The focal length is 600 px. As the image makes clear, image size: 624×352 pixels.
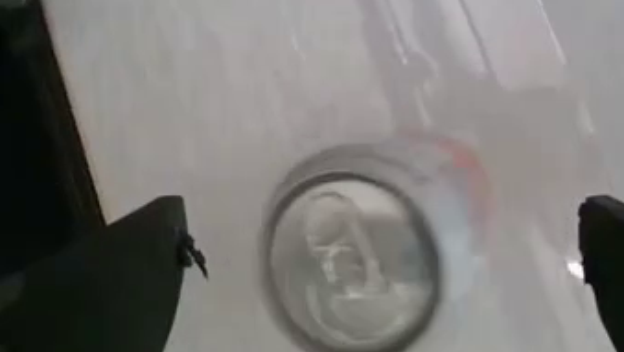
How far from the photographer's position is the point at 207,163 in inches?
13.11

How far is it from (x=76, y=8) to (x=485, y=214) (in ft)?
0.848

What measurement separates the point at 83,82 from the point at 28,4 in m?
0.066

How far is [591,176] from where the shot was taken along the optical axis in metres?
0.266

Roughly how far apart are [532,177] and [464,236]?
4.2 centimetres

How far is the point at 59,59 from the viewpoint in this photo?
0.360m

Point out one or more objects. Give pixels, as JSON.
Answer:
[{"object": "silver-topped soda can", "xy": [352, 268]}]

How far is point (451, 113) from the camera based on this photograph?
28.4 cm

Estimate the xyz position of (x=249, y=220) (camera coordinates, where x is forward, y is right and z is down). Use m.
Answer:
(0.329, -0.033, 0.023)

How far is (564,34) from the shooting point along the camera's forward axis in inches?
10.33

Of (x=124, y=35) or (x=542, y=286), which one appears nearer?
(x=542, y=286)

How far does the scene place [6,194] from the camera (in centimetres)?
38.3

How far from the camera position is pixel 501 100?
0.276 m

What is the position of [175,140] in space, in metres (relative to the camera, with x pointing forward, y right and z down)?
(0.338, -0.076, -0.020)

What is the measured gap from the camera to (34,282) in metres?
0.076

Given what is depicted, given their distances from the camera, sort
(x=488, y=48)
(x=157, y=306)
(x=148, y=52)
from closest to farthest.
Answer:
(x=157, y=306), (x=488, y=48), (x=148, y=52)

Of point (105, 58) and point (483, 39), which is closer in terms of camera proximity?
point (483, 39)
